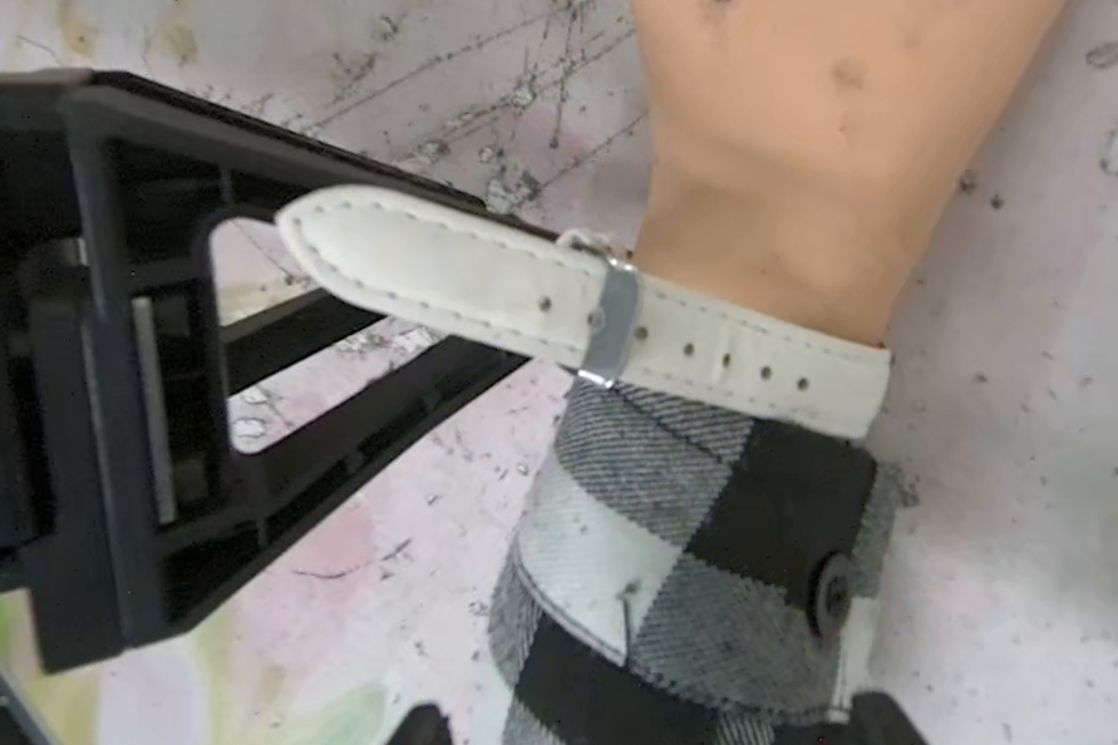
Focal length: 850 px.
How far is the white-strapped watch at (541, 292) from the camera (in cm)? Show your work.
True size ~ 9.5 cm
Endpoints: (281, 210), (883, 401)
Size in the image = sqrt((883 - 281)**2 + (401 - 210)**2) = 632 px
Distance = focal length * true size / size in the image = 850 * 9.5 / 632 = 12.8 cm
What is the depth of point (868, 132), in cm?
12.9
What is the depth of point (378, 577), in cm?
23.0
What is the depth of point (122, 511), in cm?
10.3
